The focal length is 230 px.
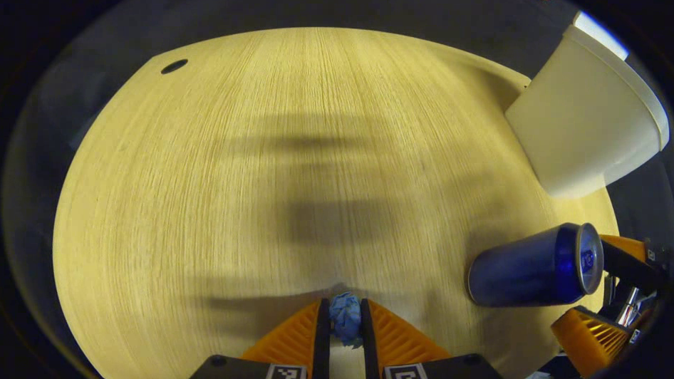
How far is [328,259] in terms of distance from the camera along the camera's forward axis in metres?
0.145

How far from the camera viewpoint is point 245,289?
5.07 inches

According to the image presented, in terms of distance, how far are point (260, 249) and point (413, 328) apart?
0.108 m

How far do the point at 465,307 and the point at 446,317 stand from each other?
21 millimetres

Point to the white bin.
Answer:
(584,125)

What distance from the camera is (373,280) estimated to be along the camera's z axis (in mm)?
142

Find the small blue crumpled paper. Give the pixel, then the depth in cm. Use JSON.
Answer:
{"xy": [343, 314], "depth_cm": 10.2}

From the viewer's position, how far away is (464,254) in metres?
0.158

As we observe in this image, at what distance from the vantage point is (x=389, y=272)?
5.74 inches

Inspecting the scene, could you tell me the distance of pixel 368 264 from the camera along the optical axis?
0.147 metres

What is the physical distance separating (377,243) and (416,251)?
0.031 metres

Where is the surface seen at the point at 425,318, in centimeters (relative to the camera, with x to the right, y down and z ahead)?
(6.6, 10.7, 13.4)

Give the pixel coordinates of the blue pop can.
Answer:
(530, 268)

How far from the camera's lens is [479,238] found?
0.166m

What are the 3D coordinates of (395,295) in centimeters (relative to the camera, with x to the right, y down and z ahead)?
(4.0, 8.3, 13.9)

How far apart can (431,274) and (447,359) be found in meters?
0.099

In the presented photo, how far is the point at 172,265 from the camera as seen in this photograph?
12.7cm

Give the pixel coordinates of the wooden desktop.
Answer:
[288, 159]
